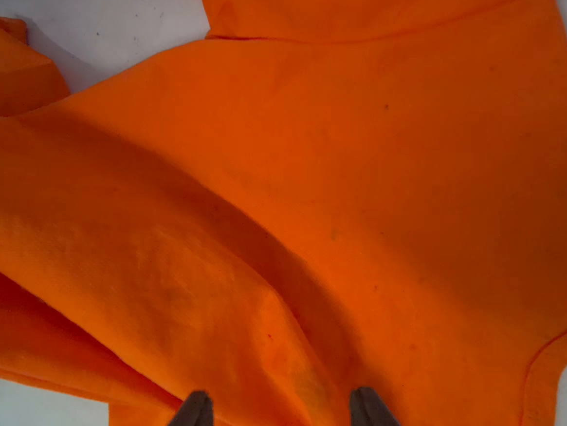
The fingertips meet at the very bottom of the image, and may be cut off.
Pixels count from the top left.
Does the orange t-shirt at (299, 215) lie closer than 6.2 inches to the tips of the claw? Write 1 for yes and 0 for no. 1
